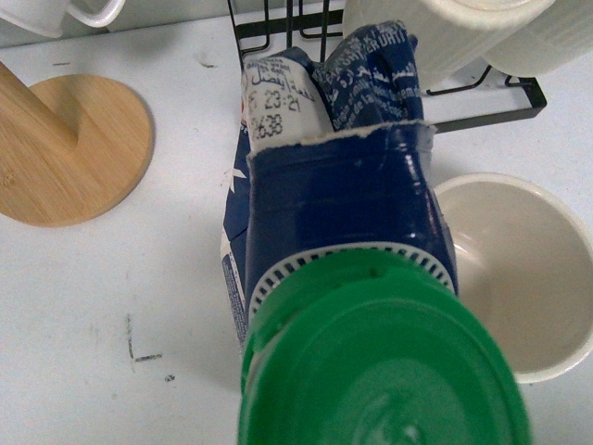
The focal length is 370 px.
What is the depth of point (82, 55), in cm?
30.7
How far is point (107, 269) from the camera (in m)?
0.25
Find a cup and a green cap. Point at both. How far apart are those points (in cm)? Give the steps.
Cup: pixel (519, 269), depth: about 20.8 cm
Green cap: pixel (380, 362), depth: about 5.8 cm
Offset across the image: about 11.3 cm
Depth offset = 20.8 - 5.8 = 15.0 cm
Distance = sqrt(offset across the image^2 + depth offset^2) = sqrt(11.3^2 + 15.0^2) = 18.8 cm
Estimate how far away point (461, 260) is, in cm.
23.9
